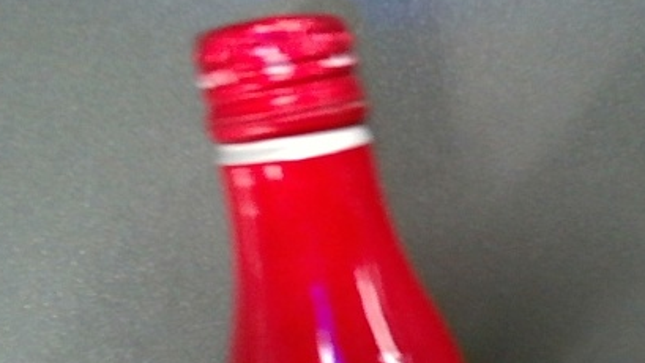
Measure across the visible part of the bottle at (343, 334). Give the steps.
Actual span ≈ 3.9 cm
Edges: (231, 345), (443, 325)
Span in the image = √((443 − 231)² + (345 − 325)²) = 213 px
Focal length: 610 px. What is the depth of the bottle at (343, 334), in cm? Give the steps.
Distance from the camera = focal length × actual span / span in the image = 610 × 3.9 / 213 = 11.2 cm
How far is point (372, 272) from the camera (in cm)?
10.6
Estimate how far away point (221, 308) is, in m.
0.14
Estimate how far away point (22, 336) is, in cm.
13.9
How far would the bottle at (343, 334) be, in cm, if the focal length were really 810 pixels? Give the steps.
Distance from the camera = focal length × actual span / span in the image = 810 × 3.9 / 213 = 14.8 cm
